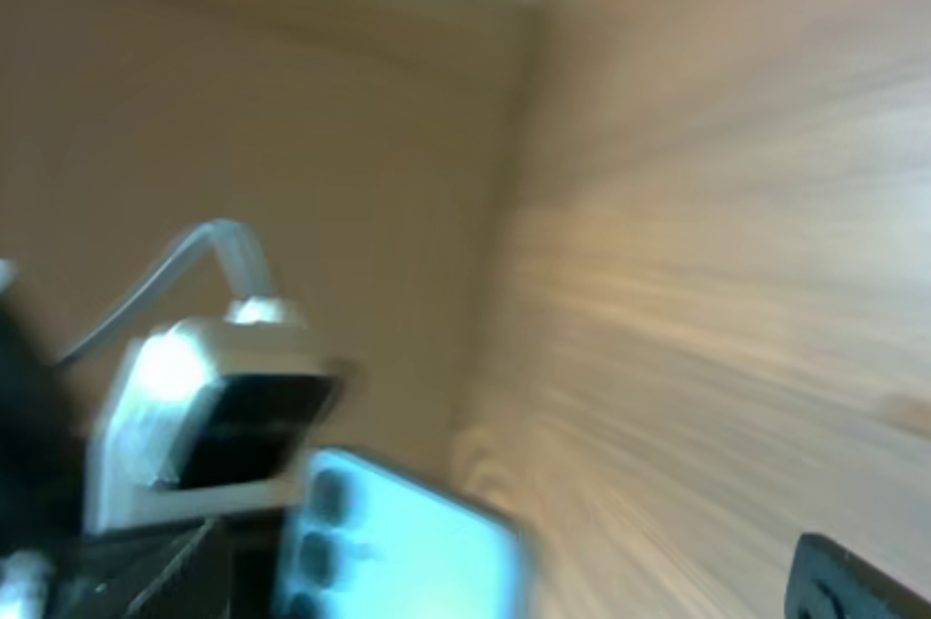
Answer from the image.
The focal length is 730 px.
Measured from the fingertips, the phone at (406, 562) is eight centimetres away.
